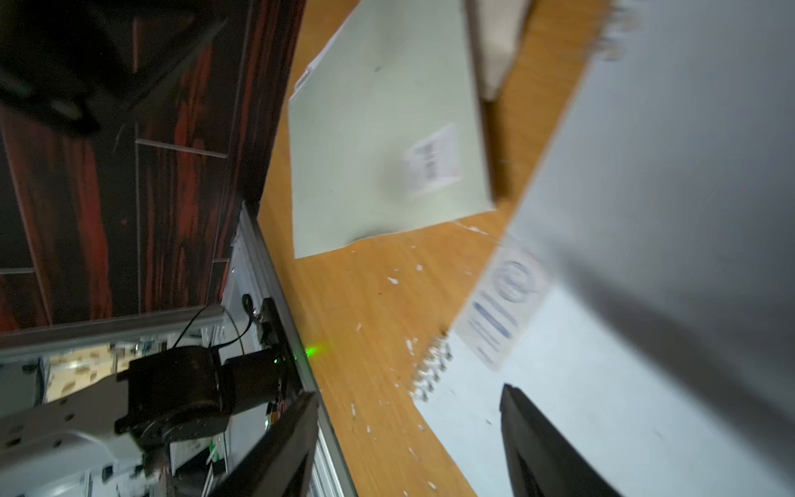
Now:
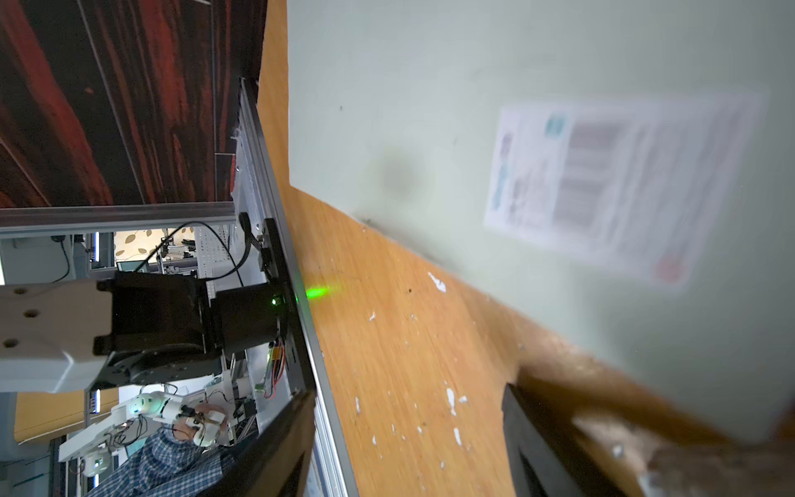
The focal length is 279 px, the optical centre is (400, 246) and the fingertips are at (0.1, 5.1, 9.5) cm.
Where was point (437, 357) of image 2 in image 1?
[399, 326]
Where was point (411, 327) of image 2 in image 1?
[383, 317]
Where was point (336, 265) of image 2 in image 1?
[329, 306]
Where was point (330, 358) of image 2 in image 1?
[328, 388]
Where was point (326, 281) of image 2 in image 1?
[322, 324]
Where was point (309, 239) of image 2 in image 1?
[307, 299]
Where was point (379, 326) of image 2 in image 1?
[364, 330]
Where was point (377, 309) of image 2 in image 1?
[361, 319]
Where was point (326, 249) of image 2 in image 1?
[321, 299]
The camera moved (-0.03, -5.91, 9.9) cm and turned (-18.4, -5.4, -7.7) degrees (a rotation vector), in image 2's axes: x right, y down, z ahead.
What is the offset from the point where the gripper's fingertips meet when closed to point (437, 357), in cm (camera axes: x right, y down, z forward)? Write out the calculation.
Match in image 1: (399, 326)
Lens distortion: small
With the camera's turn undone = (399, 326) rotated by (18.4, 5.4, 7.7) degrees = (421, 236)
Shift in y = 236 - 357 = -121 px
Pixels from centre = 236 - 246 = -10 px
Depth = (focal length * move down - pixels from centre * move ahead) / shift = (279 * (-5.91) - (-10) * 9.9) / (-121) = (-1648.89 - (-99)) / (-121) = -1549.89 / (-121) = 12.8 cm
Right of the camera ≈ 1.7 cm
Down from the camera ≈ 4.8 cm
Offset = (right, down, depth) - fingertips = (1.7, 4.8, 12.8) - (0.1, 5.1, 9.5) = (1.6, -0.3, 3.3) cm
Would the fingertips close on that exact spot? no
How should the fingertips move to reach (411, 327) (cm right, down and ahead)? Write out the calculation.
Match in image 1: (383, 317)
Lens distortion: small
With the camera's turn undone = (383, 317) rotated by (18.4, 5.4, 7.7) degrees = (406, 225)
Shift in y = 225 - 327 = -102 px
Pixels from centre = 225 - 246 = -21 px
Depth = (focal length * move down - pixels from centre * move ahead) / shift = (279 * (-5.91) - (-21) * 9.9) / (-102) = (-1648.89 - (-207.9)) / (-102) = -1440.99 / (-102) = 14.1 cm
Right of the camera ≈ 0.6 cm
Down from the camera ≈ 3.8 cm
Offset = (right, down, depth) - fingertips = (0.6, 3.8, 14.1) - (0.1, 5.1, 9.5) = (0.5, -1.3, 4.6) cm
Would the fingertips close on that exact spot? no
